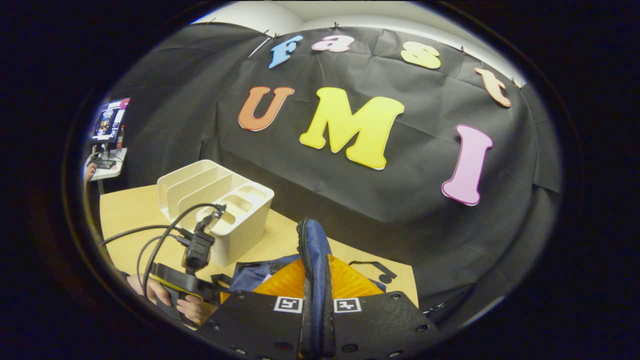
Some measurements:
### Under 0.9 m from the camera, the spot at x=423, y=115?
yes

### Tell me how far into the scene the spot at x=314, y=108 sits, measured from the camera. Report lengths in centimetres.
approx. 59.9 cm

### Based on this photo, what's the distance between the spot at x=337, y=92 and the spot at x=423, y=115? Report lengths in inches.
approx. 13.6 in

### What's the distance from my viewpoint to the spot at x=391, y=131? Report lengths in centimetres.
approx. 48.1 cm

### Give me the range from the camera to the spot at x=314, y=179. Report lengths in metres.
approx. 0.620 m

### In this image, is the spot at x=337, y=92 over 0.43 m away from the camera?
yes

